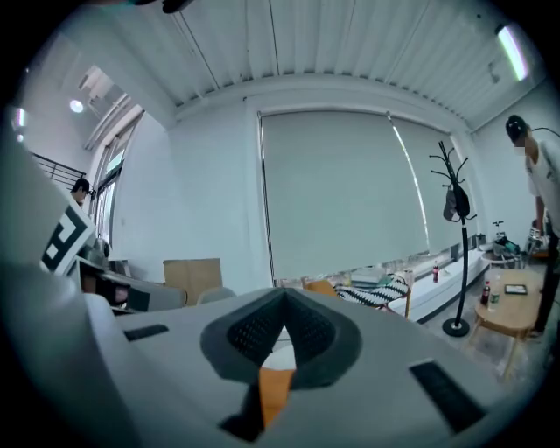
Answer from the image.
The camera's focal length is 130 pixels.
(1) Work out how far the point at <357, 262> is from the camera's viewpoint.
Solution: 1087mm
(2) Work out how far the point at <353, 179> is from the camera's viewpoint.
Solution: 1164mm
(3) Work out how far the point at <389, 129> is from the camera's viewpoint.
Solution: 1200mm
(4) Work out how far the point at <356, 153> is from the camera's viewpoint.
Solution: 1189mm
